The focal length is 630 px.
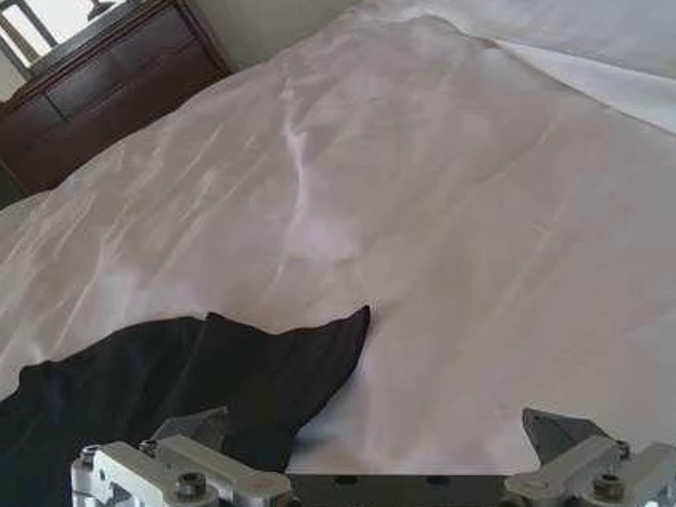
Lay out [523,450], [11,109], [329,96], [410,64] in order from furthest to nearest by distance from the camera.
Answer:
[11,109] → [329,96] → [410,64] → [523,450]

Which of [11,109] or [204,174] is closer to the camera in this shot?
[204,174]

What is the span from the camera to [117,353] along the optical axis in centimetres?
49.2

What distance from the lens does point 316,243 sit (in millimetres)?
477

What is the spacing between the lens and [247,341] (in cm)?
40.9

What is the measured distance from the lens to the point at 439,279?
34.7 centimetres

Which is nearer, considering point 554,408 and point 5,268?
point 554,408

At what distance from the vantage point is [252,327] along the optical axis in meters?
0.420

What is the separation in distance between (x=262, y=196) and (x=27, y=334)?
28.7 centimetres

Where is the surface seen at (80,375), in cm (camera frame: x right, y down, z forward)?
(-20.8, 9.9, 50.1)

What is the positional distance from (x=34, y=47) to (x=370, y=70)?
9.672 feet

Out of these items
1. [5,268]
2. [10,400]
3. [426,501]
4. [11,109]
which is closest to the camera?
[426,501]

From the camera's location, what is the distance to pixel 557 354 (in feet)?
0.844

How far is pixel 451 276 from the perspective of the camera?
1.124 feet

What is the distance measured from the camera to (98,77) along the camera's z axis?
2.819m

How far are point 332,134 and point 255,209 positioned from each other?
11.8 centimetres

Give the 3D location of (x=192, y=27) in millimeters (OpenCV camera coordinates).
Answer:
(-643, -995, 2792)

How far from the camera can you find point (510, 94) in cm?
49.4

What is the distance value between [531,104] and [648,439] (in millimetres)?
311

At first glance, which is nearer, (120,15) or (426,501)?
(426,501)

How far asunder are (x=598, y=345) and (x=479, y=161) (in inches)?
8.09

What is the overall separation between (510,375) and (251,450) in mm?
132

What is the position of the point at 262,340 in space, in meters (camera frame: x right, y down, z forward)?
(-0.049, 0.057, 0.405)
